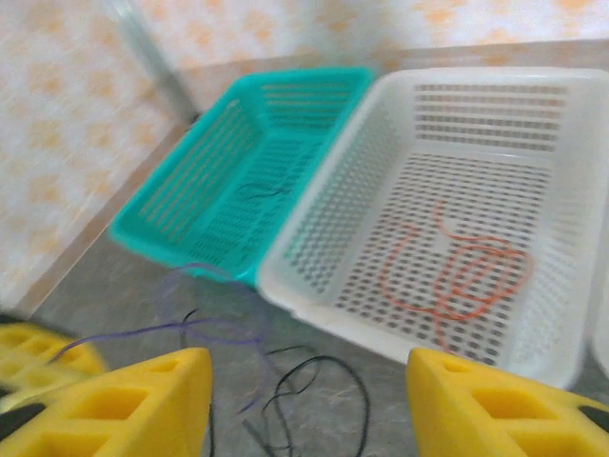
Operator: How far is point (542, 95) from the teal basket at (262, 190)?
Robot: 389 mm
Operator: Is the teal basket at (262, 190) at a shallower depth than point (51, 337)?
Robot: no
Operator: i need the depth for point (538, 265)
Robot: 367 mm
Operator: Taking point (255, 420) as the closer one, how much farther is point (178, 148)?
Robot: 177 mm
